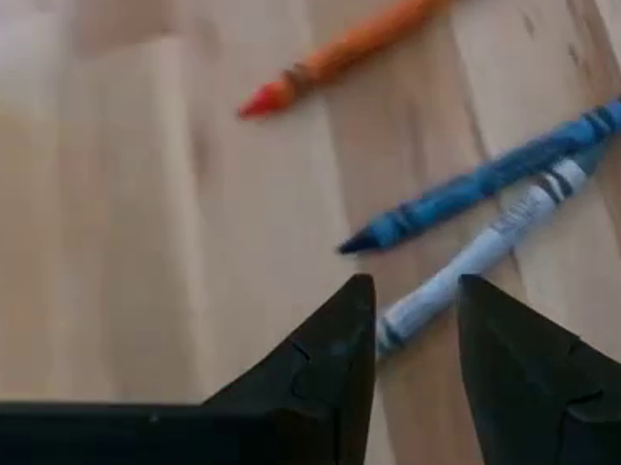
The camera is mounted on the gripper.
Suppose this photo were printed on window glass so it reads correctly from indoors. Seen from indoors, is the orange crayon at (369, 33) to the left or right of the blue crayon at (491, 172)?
left
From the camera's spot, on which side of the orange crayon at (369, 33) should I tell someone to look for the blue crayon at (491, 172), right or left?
right
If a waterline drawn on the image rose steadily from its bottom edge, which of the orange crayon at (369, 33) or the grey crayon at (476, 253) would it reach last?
the orange crayon
